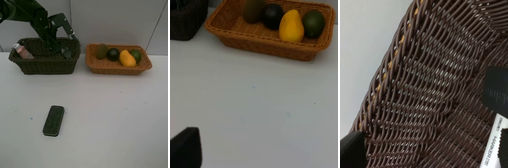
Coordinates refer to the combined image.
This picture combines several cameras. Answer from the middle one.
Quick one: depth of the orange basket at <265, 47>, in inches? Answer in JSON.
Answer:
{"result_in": 21.8}
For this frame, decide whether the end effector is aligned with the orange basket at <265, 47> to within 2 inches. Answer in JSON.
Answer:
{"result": false}
